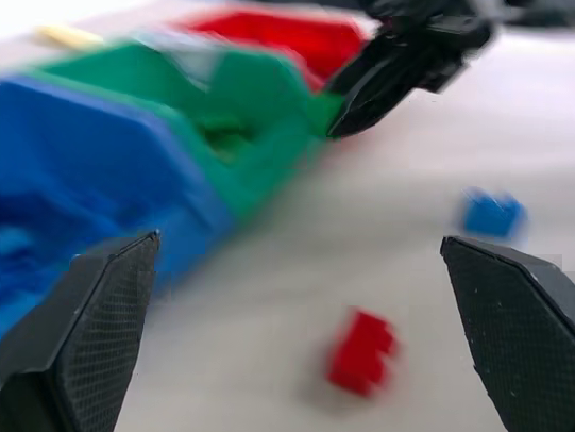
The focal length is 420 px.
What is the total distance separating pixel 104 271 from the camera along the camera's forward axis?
0.070 meters

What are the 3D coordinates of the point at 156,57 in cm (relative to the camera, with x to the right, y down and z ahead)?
(-11.2, -13.5, 35.4)

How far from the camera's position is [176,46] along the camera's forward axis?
33.9 cm

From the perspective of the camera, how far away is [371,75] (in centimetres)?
25.0

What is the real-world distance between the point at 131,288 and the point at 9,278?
0.185 metres

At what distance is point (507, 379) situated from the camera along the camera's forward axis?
0.075m

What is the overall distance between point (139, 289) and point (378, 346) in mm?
127

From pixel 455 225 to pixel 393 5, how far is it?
14.0cm

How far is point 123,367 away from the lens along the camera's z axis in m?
0.075

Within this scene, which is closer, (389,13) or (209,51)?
(389,13)

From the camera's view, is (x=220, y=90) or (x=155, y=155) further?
(x=220, y=90)

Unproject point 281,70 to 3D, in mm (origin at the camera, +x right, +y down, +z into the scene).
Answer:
(-5, -102, 294)

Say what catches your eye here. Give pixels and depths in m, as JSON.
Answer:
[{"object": "red block", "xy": [362, 350], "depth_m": 0.181}]

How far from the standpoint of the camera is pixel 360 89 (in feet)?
0.832

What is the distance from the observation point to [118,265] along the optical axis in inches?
2.93

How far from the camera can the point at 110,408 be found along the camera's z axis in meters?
0.069

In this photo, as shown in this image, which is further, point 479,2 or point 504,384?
point 479,2

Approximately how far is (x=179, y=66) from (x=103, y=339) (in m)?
0.323
